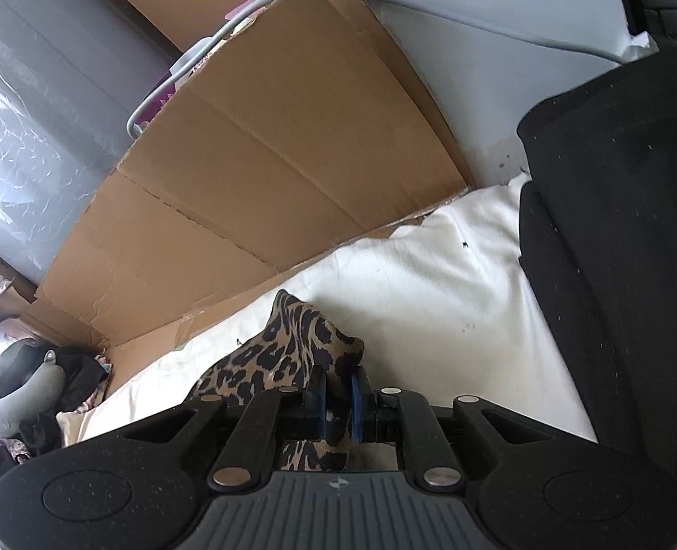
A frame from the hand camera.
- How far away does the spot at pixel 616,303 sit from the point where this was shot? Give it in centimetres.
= 13.3
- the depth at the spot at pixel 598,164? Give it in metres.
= 0.159
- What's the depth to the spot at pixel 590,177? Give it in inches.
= 6.4
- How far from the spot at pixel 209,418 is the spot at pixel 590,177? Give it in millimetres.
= 216
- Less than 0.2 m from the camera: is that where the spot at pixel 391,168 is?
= No.
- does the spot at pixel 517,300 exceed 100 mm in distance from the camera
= Yes.
